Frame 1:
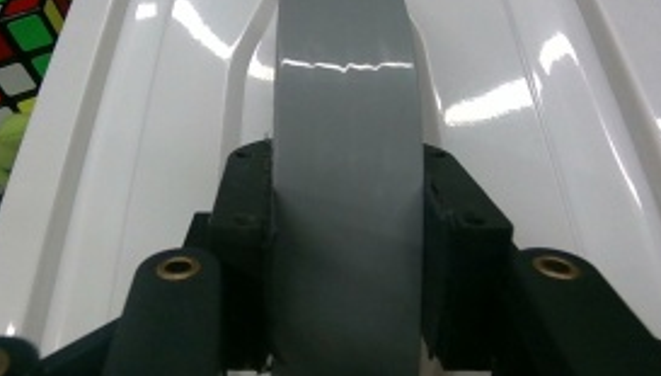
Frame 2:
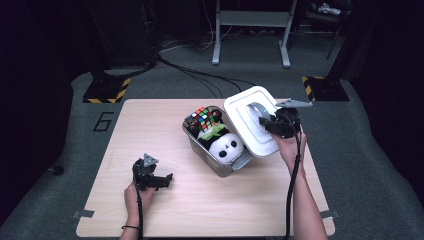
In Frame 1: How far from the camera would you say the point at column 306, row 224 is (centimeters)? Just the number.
8
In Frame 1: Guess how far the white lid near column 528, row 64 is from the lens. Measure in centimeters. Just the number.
13
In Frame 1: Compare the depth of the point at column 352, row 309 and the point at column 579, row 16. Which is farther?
point at column 579, row 16
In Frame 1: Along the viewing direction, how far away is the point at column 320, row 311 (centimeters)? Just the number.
8
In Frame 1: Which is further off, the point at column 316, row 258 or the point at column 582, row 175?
point at column 582, row 175
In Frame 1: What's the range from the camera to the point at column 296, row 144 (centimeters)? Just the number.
8
